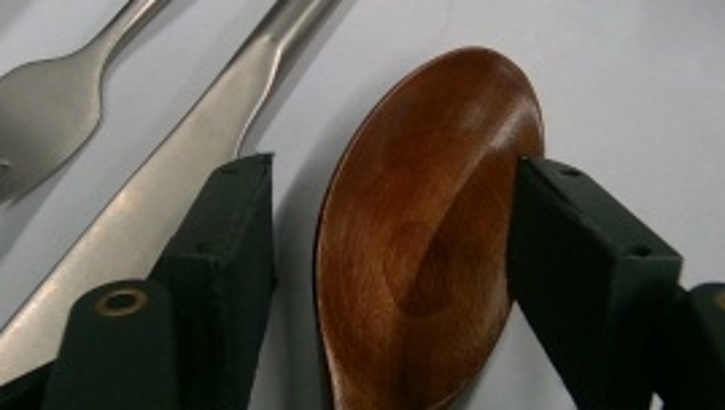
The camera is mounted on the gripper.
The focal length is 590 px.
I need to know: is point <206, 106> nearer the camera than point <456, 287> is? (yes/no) No.
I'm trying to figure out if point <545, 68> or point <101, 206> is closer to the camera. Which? Point <101, 206>.
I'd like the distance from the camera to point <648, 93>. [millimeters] About 139 mm.
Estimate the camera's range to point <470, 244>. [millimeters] About 97 mm.
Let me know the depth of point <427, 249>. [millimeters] About 94 mm.
